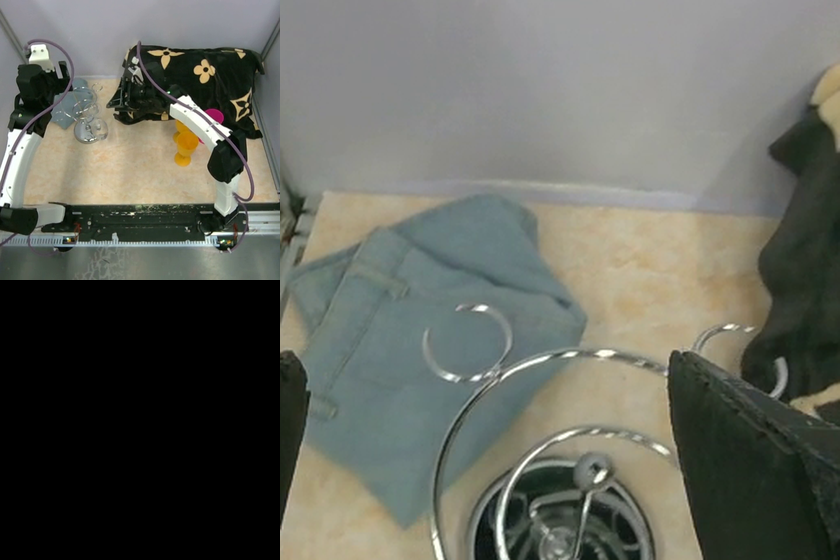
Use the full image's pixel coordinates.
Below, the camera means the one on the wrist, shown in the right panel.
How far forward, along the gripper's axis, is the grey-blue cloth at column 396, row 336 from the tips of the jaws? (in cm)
24.6

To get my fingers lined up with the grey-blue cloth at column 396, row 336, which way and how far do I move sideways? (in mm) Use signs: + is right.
-80

